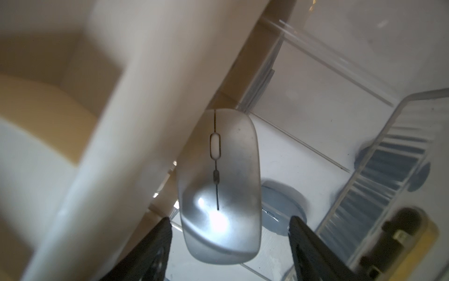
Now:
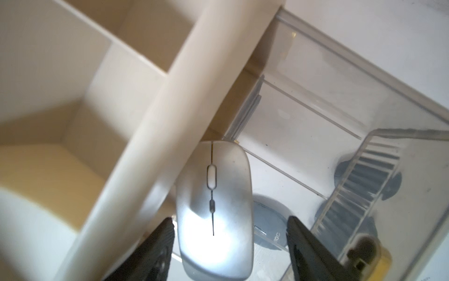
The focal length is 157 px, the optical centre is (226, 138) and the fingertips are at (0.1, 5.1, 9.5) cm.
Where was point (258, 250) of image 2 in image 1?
[267, 235]
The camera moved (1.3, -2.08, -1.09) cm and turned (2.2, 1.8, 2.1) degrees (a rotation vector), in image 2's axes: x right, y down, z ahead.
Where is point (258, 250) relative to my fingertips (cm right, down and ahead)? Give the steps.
Same point in image 1: (267, 235)
Lens distortion: small
Corrected for the turn = (267, 235) rotated by (-2.2, -1.8, -2.1) degrees = (266, 241)
Disparity in y = 241 - 250 = -9 px, too small to triangulate
Depth by eye ≈ 29.2 cm
Right of the camera ≈ 5.9 cm
Down from the camera ≈ 19.4 cm
From the fingertips = (right, down, depth) - fingertips = (5.9, 19.4, 29.2) - (0.1, 5.1, 9.5) = (5.8, 14.3, 19.7) cm
Is that point where the fingertips would close? no
